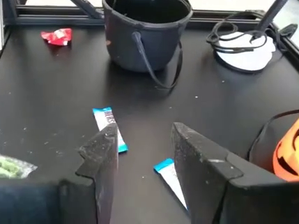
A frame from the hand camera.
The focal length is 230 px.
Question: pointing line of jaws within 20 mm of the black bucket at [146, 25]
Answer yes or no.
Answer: No

